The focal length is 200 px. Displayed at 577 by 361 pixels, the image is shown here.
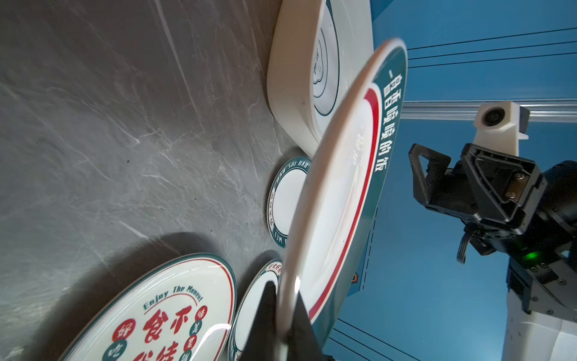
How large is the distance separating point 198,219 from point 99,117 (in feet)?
0.438

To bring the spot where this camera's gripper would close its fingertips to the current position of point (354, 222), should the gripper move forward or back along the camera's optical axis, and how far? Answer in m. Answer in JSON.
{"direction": "forward", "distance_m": 0.105}

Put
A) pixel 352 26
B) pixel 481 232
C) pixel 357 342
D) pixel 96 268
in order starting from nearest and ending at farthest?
1. pixel 96 268
2. pixel 481 232
3. pixel 352 26
4. pixel 357 342

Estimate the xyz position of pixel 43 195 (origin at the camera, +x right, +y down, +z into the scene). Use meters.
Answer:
(-0.158, 0.011, 0.134)

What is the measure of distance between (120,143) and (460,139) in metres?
0.895

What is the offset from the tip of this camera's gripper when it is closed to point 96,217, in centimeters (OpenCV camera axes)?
(-14.5, -2.1, 6.6)

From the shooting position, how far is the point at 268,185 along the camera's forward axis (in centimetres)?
36.6

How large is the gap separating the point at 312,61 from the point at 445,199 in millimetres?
232

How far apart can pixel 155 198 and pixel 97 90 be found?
0.094 m

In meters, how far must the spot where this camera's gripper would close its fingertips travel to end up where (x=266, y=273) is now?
0.320

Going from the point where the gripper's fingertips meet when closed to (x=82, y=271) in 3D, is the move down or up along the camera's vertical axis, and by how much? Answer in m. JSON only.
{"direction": "down", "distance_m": 0.018}

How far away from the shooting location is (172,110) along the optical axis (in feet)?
0.651

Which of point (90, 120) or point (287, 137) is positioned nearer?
point (90, 120)

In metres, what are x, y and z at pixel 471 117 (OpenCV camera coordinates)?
(0.620, -0.182, 0.658)

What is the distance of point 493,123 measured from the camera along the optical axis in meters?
0.249

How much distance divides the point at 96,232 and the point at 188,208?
0.081m

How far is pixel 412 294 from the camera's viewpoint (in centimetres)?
66.3

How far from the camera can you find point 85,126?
14.7 centimetres

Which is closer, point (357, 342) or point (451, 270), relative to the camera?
point (451, 270)

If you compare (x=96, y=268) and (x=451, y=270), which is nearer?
(x=96, y=268)

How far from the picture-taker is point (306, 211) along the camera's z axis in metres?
0.070

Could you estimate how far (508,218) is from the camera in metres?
0.199

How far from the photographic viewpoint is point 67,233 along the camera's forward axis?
0.482ft

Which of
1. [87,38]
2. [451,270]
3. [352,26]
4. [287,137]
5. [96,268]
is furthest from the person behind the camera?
[451,270]

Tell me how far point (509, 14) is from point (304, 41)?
46.0cm

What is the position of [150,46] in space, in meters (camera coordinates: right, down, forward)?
(-0.112, -0.105, 0.175)

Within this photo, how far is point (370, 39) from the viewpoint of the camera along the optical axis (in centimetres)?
49.6
